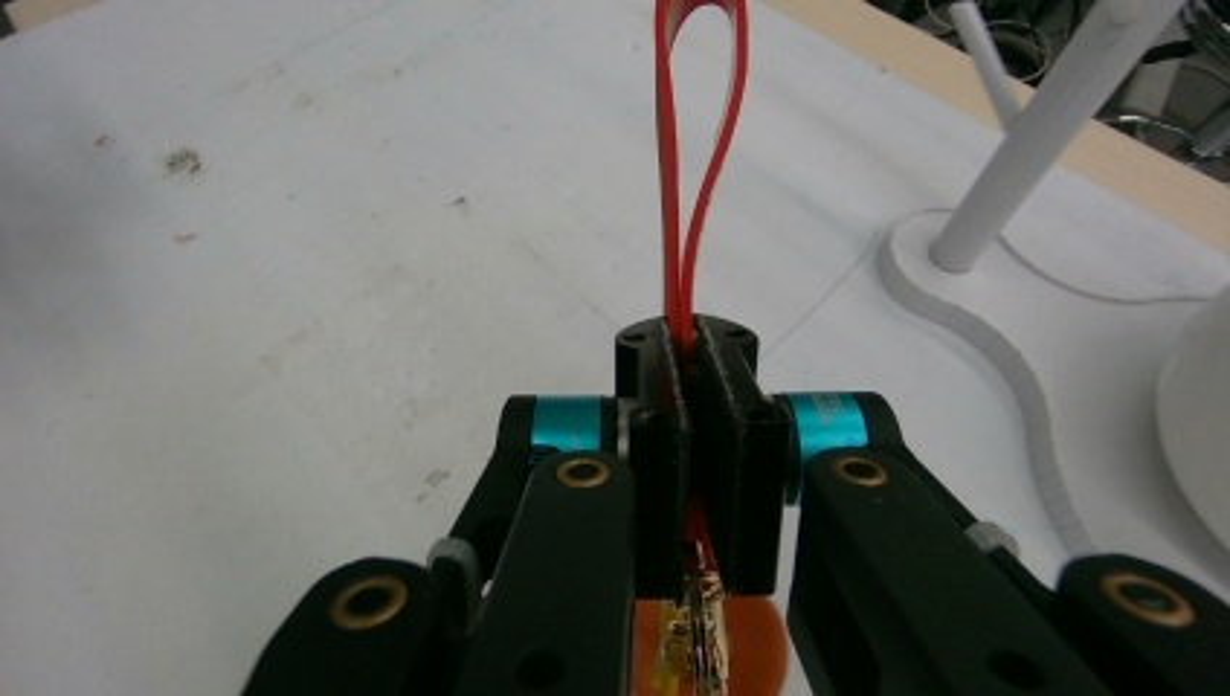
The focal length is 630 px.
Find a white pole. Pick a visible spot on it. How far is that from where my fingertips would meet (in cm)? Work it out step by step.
Where the fingertips would meet: at (664, 384), depth ≈ 11.2 cm
White pole: at (1028, 143), depth ≈ 22.6 cm
Ahead = object depth − fingertip depth = 22.6 − 11.2 = 11.4 cm
Right of the fingertips ≈ 14.1 cm
Down from the fingertips ≈ -8.0 cm
Straight-line distance = √(ahead² + right² + down²) = √(11.4² + 14.1² + (-8.0)²) = 19.8 cm
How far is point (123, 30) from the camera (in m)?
0.395
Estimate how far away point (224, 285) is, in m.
0.296
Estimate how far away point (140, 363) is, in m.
0.275
